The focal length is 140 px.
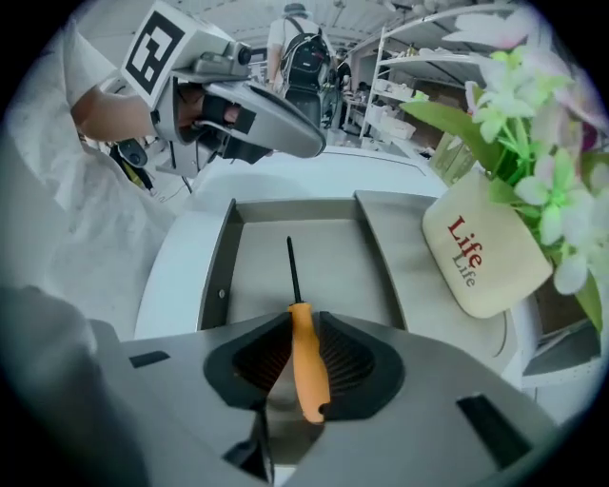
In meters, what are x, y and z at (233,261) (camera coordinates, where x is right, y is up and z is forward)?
(-0.078, -0.019, 0.145)

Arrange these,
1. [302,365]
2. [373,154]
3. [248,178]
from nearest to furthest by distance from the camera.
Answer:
[302,365] < [248,178] < [373,154]

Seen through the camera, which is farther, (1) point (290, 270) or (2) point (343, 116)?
(2) point (343, 116)

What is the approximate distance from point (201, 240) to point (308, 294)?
15.7 cm

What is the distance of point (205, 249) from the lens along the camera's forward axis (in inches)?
6.32

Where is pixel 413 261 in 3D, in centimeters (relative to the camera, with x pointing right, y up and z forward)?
(8.9, -1.5, 10.3)

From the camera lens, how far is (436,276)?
9.5cm

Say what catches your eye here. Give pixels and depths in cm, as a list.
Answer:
- open grey rectangular container (218,277): 11.3 cm

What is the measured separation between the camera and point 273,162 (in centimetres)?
28.9

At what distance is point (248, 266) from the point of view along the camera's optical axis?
14.6 centimetres

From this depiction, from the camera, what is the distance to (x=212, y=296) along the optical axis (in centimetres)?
10.1

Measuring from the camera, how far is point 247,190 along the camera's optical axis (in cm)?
22.8

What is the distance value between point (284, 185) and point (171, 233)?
0.655 ft

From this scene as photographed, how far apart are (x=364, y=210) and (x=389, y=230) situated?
3.1 centimetres

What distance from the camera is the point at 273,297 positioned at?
0.130 metres

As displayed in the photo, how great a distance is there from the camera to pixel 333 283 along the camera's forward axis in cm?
13.8

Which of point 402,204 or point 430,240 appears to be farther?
point 402,204

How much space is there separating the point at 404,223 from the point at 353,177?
173mm
